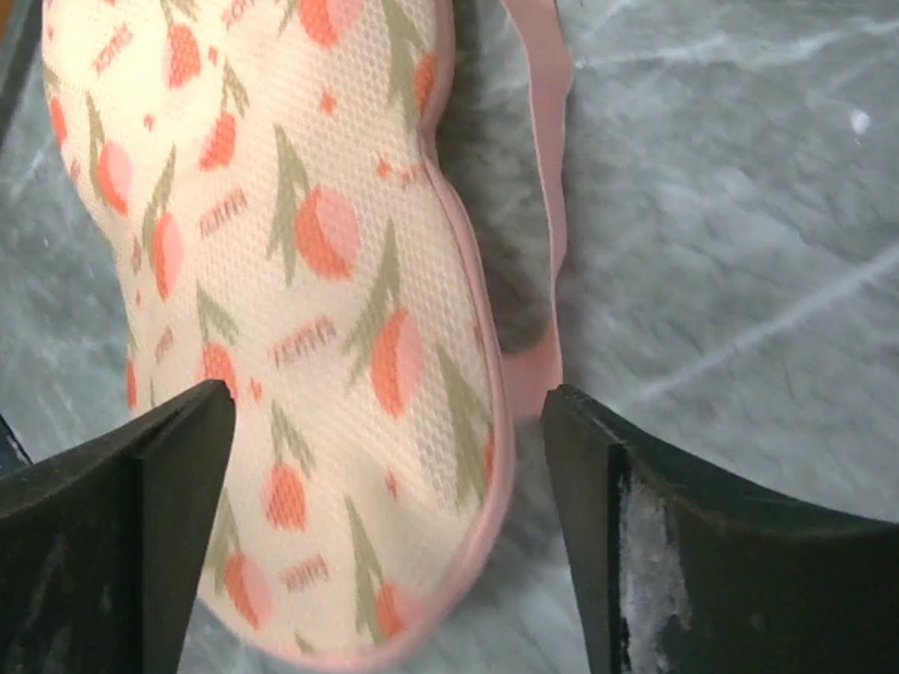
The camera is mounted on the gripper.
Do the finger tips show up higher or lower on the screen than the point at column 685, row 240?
lower
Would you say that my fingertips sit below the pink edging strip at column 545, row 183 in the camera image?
yes
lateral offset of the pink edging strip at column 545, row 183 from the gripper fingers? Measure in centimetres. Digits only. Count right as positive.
4.9
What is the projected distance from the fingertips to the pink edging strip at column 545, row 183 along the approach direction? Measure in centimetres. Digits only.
8.8
